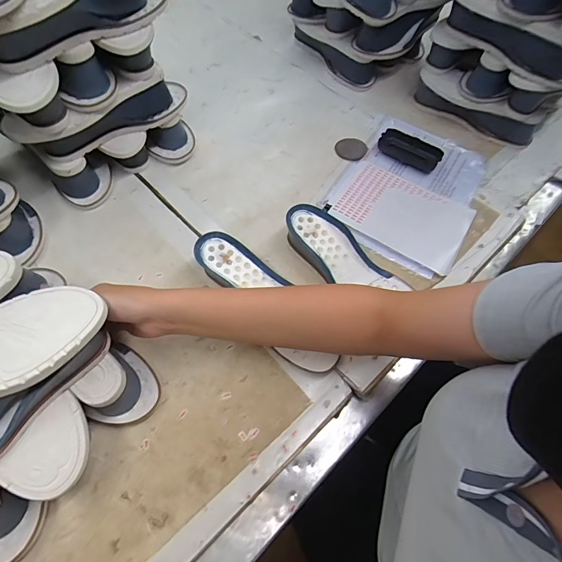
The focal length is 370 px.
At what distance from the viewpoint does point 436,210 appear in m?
0.614

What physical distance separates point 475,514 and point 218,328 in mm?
266

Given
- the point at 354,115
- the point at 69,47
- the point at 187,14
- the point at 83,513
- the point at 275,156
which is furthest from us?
the point at 187,14

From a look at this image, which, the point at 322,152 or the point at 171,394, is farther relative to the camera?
the point at 322,152

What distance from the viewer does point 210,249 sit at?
50.4cm

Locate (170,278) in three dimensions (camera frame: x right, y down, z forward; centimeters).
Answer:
(-16.0, -0.3, 53.5)

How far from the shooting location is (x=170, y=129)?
2.105 ft

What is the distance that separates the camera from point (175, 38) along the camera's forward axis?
83.0cm

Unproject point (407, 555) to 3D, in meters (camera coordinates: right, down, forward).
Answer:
(0.092, 0.201, 0.271)

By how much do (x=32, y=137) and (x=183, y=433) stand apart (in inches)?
16.90

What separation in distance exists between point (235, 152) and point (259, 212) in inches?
5.55

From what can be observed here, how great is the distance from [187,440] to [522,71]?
2.395 feet

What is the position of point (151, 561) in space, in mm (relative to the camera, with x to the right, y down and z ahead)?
(-132, 285, 376)

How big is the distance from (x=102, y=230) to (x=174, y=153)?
18.8cm

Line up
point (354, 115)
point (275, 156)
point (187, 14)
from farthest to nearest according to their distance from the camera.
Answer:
point (187, 14) > point (354, 115) > point (275, 156)

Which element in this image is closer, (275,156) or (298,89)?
(275,156)

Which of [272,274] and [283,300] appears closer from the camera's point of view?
[283,300]

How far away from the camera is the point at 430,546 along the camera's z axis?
25.0 centimetres

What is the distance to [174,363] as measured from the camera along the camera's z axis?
47.4 cm

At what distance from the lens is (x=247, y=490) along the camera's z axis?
0.411 metres

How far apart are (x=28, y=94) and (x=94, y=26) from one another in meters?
0.119

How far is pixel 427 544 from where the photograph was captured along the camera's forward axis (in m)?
0.253

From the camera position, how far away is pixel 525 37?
1.830ft
